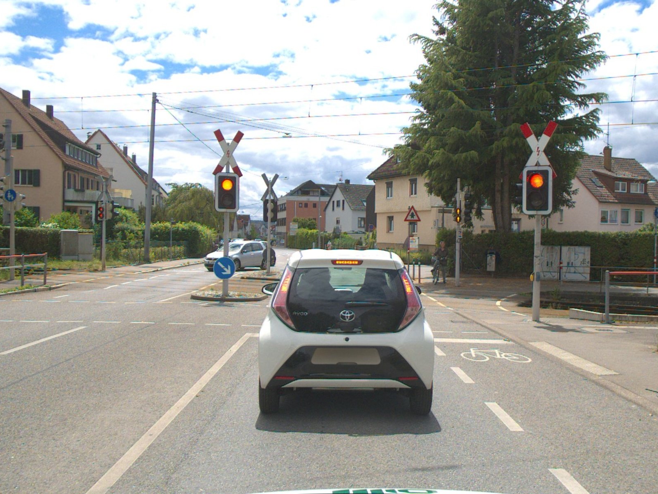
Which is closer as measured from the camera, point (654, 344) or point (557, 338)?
point (654, 344)

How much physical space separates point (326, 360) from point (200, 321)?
8013 mm

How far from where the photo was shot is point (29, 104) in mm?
59696

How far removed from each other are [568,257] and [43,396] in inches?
942

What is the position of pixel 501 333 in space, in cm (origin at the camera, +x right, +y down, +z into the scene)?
(321, 153, 1229)

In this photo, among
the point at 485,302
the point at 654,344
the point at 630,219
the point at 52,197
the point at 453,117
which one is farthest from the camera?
the point at 630,219

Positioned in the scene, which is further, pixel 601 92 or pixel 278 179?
pixel 278 179

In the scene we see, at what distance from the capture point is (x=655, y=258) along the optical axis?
25620mm

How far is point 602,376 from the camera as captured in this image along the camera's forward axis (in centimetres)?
797

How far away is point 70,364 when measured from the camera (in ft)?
27.3

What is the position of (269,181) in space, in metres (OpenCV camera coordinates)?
(-2.75, -2.86, 30.76)

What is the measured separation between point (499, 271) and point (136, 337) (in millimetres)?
20952

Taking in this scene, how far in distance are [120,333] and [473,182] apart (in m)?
18.6

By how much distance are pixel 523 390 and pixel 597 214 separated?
55.1m

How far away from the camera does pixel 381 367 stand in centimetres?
579

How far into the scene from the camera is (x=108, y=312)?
14.6 metres

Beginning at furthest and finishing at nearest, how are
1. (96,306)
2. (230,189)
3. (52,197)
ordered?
(52,197)
(230,189)
(96,306)

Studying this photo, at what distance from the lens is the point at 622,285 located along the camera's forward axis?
82.6 feet

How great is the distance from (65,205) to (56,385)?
52.2m

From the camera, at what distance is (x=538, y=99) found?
24.8 m

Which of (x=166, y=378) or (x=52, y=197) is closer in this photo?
(x=166, y=378)

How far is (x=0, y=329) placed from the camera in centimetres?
1189

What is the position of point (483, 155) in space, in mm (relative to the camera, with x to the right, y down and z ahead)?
(6293, -3531, 26762)
